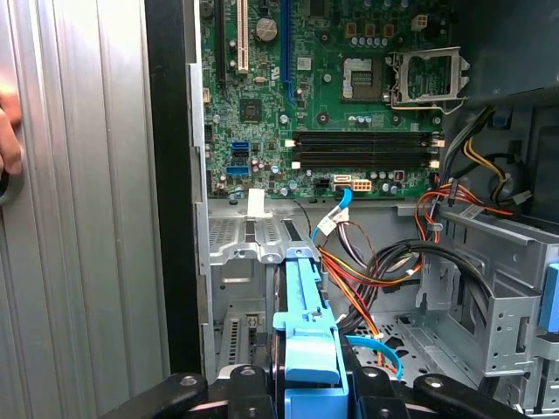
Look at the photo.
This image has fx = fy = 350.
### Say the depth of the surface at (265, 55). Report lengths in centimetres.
32.7

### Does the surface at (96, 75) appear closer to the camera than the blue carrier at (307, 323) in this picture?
No

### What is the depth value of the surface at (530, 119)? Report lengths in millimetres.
367

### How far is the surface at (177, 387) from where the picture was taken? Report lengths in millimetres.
101

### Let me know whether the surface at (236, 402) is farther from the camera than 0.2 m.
No

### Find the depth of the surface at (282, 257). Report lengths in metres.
0.220

